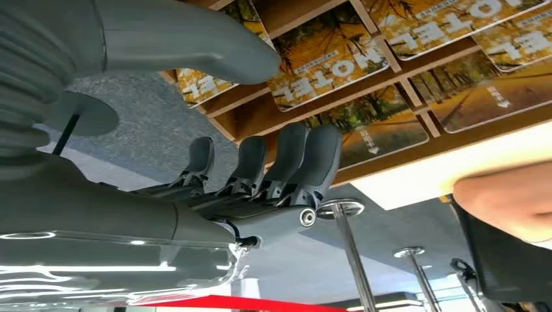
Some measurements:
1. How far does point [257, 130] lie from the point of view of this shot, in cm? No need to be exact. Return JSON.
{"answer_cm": 17}
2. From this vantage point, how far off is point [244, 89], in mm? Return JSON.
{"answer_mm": 157}
